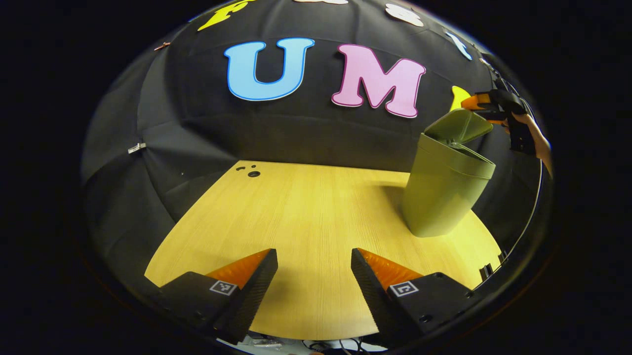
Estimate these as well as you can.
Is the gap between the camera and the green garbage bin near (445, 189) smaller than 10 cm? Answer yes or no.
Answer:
no
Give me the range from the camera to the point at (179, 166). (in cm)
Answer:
55.4 cm
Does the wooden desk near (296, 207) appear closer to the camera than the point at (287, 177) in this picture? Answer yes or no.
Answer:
yes
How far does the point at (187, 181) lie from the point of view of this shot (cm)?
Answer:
60.8 cm
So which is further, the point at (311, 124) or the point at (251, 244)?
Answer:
the point at (311, 124)
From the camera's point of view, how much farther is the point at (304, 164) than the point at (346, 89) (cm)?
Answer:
29.3 cm
